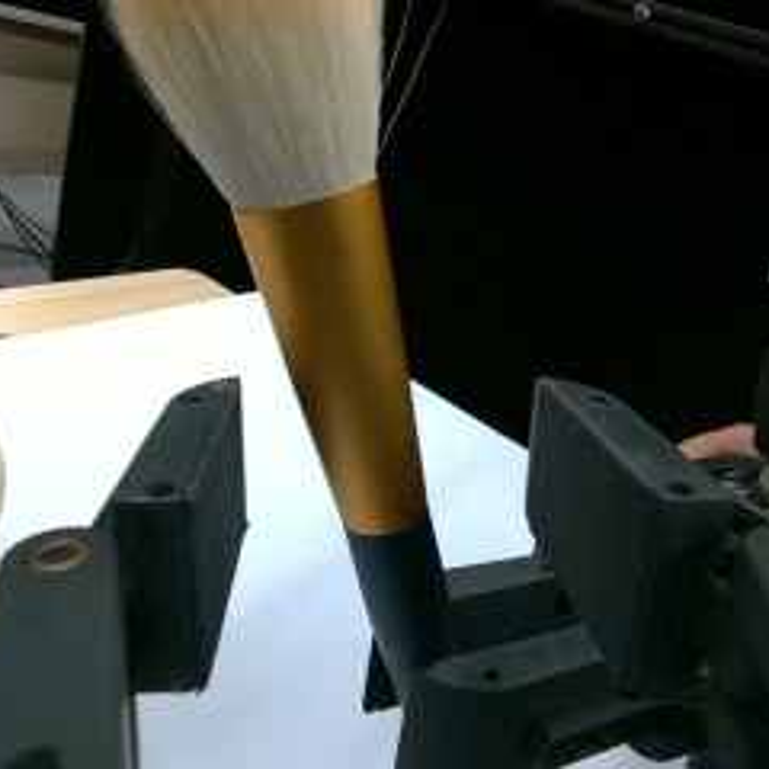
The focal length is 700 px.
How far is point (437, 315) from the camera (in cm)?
113.8
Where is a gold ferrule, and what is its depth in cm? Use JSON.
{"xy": [315, 245], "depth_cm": 7.5}
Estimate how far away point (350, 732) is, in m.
0.28
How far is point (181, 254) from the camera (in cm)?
141.0
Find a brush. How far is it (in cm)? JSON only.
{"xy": [257, 72], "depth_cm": 6.4}
